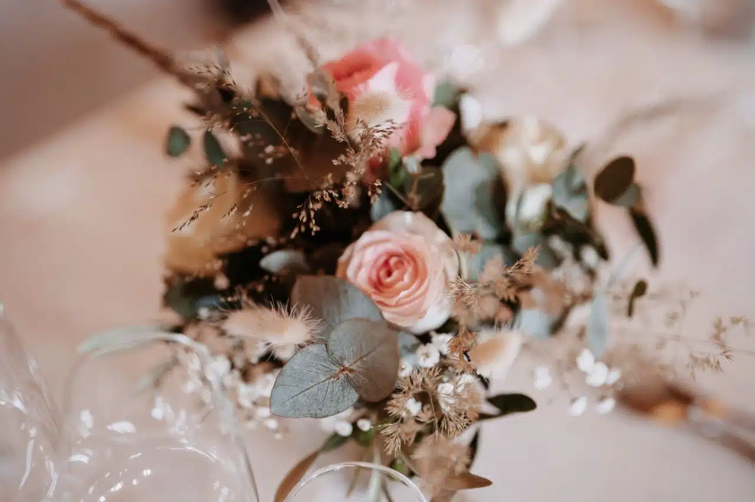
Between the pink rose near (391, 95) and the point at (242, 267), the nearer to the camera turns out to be the pink rose near (391, 95).
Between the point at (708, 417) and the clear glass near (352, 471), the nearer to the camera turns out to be the clear glass near (352, 471).
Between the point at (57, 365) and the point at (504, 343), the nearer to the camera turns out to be the point at (504, 343).
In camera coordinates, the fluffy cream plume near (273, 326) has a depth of 0.321 meters.
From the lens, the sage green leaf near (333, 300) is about 0.347 meters away.
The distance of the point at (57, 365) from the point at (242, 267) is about 0.162 meters.
